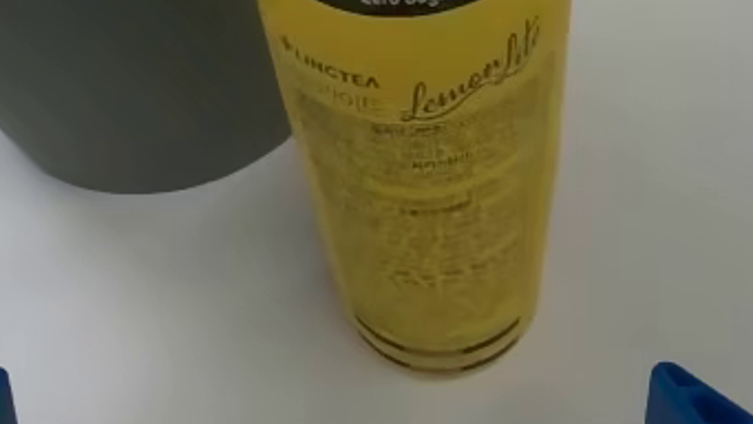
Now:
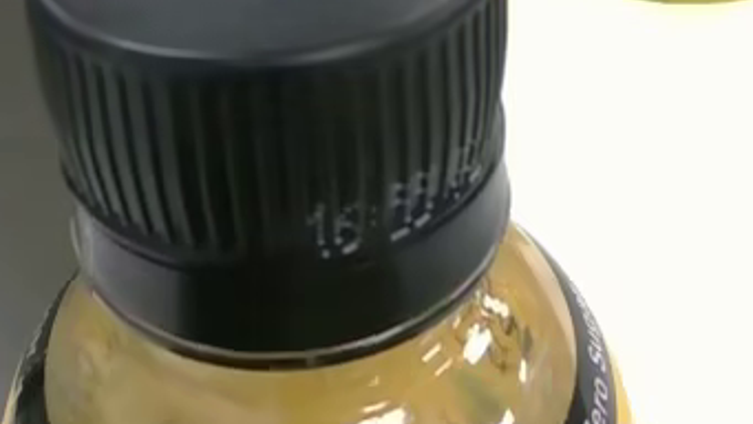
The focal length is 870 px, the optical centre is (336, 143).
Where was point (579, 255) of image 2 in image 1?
hidden
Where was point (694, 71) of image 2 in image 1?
out of view
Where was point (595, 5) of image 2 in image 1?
out of view
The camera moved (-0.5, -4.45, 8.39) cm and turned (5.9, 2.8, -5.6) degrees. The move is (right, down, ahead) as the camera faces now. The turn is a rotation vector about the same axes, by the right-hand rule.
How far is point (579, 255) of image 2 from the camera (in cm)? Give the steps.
Same point in image 1: hidden, so can't triangulate
Depth ~ 28.9 cm
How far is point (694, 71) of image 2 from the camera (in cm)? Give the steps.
Same point in image 1: out of view, so can't triangulate
Depth ~ 34.8 cm
